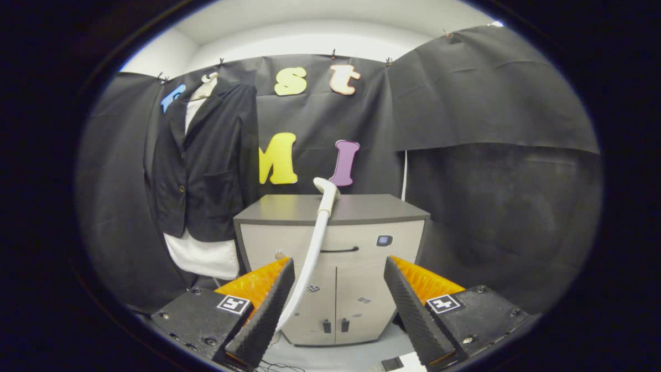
[request] What distance is the spot at pixel x=317, y=227 from the camera at (metres)? Answer in JSON.
[reply] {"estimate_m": 0.384}
[request] If you measured from the camera, would the spot at pixel x=272, y=162 or the spot at pixel x=361, y=302 be closer? Answer in JSON.
[reply] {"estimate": "spot at pixel x=361, y=302"}
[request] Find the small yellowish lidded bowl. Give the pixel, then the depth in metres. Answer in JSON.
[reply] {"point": null, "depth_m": null}
[request] Find the dark jacket. Give the pixel, then the depth in metres. Answer in JSON.
[reply] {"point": [204, 165], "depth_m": 0.443}
[request] Point to the white garment, then give the depth in metres. Answer in JSON.
[reply] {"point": [204, 257], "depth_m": 0.433}
[request] How far from the camera would you say the cabinet is (metres)? Answer in JSON.
[reply] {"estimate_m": 0.468}
